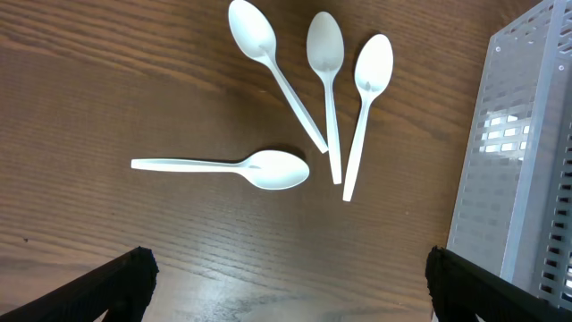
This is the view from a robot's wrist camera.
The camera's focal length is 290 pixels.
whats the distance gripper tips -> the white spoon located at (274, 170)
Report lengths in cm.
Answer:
18.8 centimeters.
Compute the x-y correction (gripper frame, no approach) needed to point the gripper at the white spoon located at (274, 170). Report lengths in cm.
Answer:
1.3 centimeters left; 5.9 centimeters down.
